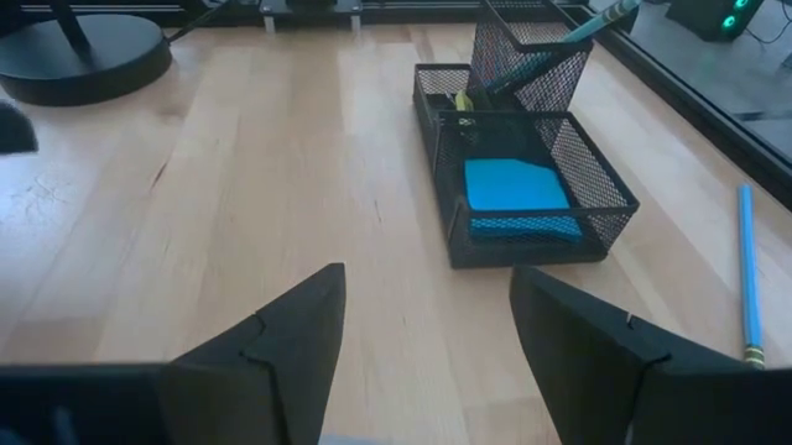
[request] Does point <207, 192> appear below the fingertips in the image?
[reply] no
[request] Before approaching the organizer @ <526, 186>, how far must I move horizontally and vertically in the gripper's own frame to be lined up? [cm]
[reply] right by 9.0 and down by 2.6
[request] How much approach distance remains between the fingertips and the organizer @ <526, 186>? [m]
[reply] 0.201
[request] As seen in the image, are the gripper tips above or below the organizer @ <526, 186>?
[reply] below
